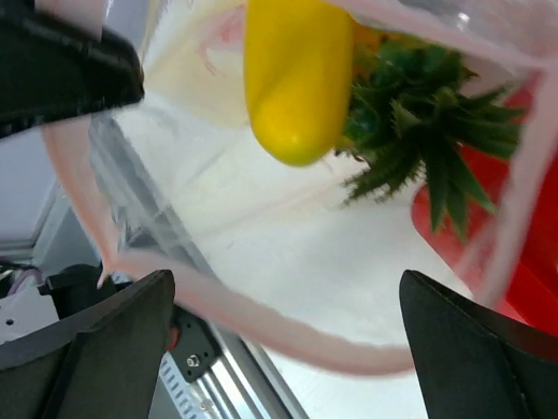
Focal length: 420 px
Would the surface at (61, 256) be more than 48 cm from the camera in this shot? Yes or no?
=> yes
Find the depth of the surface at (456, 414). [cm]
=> Approximately 9.8 cm.
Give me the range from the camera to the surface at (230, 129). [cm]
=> Its depth is about 45.9 cm.
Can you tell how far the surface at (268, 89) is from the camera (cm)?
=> About 20.5 cm from the camera.
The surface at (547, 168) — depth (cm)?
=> I'd say 28.1 cm.
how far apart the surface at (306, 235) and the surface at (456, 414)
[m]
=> Around 0.304 m, point to point.
